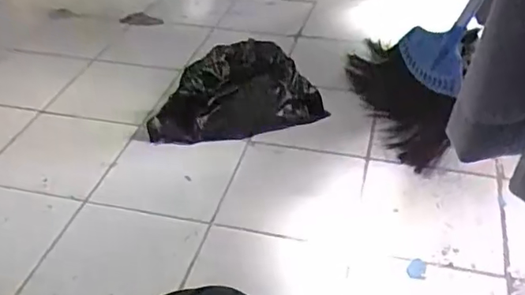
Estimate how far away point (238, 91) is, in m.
0.968
